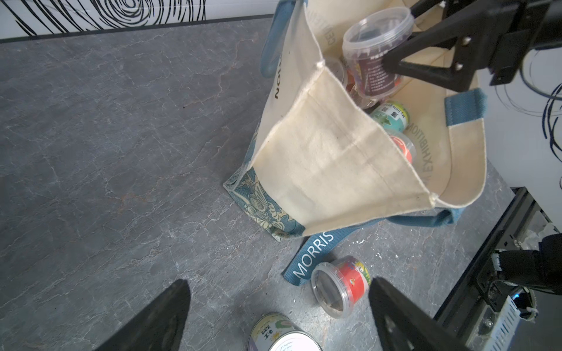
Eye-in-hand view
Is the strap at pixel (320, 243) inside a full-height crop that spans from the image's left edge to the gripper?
no
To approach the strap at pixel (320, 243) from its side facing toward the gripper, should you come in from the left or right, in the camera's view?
left
